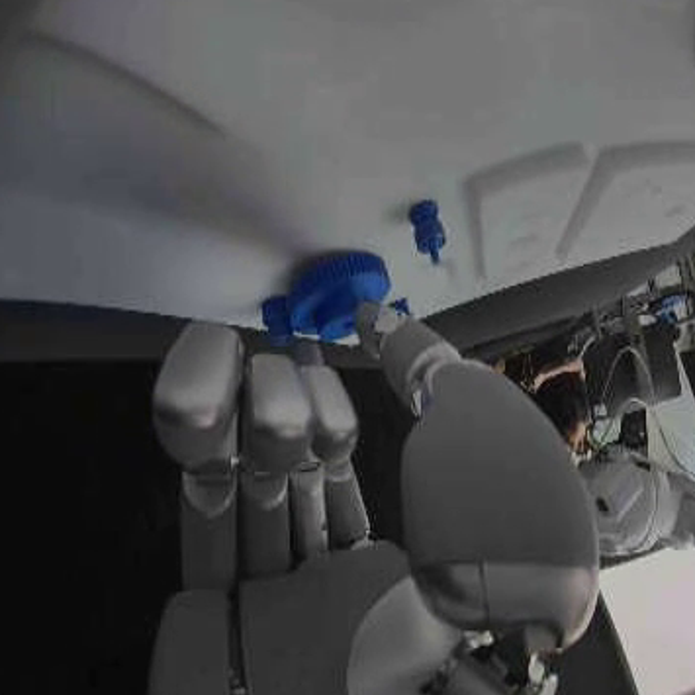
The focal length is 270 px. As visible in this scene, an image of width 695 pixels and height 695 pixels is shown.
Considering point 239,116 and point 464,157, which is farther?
point 464,157

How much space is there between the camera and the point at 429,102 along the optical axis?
63 mm

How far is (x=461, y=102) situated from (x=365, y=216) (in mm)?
56

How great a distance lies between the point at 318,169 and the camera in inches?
3.24

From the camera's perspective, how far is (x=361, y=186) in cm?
9.4

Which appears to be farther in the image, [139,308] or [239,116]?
[139,308]

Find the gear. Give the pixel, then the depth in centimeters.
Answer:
(337,294), 13.7 centimeters

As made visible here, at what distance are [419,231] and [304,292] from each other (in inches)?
2.43

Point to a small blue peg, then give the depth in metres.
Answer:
[425, 222], 0.106 metres

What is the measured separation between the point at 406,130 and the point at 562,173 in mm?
69

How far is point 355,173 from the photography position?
8.7 cm

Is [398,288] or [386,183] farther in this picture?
[398,288]

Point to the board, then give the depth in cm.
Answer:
(302, 100), 5.8 cm

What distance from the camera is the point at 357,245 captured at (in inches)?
5.15

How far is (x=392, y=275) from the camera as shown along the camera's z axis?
0.169 meters

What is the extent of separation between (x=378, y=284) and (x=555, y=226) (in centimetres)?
10.9

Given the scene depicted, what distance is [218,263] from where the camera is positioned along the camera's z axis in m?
0.114

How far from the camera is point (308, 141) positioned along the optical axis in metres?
0.071

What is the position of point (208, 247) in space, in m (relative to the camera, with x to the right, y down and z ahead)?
(-0.059, -0.035, 0.102)

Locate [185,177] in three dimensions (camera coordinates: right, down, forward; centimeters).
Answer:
(-5.0, -4.3, 6.8)
